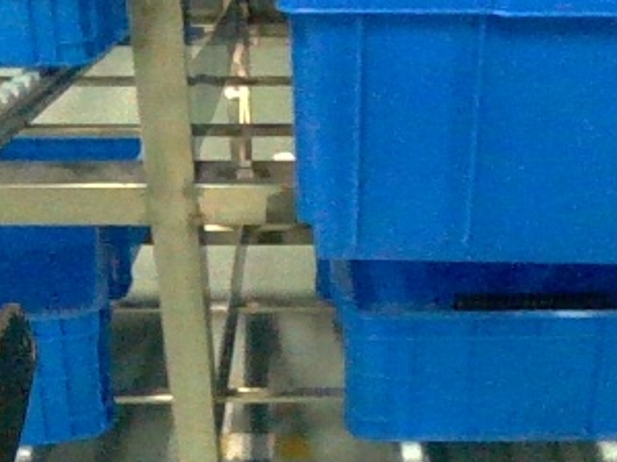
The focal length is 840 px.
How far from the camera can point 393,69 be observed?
1.490 ft

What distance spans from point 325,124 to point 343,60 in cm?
4.0

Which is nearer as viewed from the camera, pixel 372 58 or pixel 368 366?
pixel 372 58

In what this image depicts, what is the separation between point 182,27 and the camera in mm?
575

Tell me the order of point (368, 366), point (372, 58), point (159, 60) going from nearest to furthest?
point (372, 58), point (159, 60), point (368, 366)

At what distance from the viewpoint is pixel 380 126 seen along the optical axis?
18.60 inches

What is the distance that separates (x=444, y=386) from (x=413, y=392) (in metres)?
0.035

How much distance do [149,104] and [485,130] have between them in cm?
26.0

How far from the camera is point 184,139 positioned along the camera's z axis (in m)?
0.622

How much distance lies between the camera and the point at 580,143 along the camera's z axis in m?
0.471

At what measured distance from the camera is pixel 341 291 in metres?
0.949

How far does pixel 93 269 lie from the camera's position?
3.929 ft

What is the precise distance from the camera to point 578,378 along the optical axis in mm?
943

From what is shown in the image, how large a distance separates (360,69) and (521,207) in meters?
0.129

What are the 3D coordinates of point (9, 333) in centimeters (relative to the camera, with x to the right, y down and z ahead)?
(-3.3, 1.1, 9.4)

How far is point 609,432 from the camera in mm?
975

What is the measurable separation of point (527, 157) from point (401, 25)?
0.354 feet

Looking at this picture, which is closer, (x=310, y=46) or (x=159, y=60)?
(x=310, y=46)

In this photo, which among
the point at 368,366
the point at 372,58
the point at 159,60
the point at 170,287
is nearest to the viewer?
the point at 372,58

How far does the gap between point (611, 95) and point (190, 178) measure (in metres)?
0.319

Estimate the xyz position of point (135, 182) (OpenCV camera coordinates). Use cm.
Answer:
(-13.4, -3.8, 64.9)

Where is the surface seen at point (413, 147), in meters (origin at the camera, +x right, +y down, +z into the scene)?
(0.060, -0.048, 0.477)
